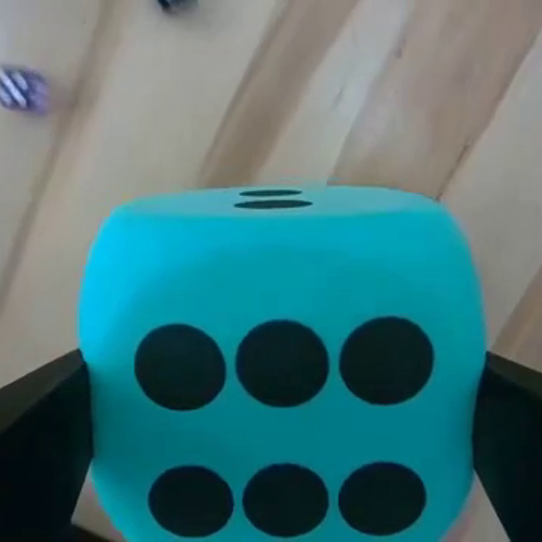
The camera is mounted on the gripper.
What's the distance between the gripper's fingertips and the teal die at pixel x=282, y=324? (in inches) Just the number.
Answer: 1
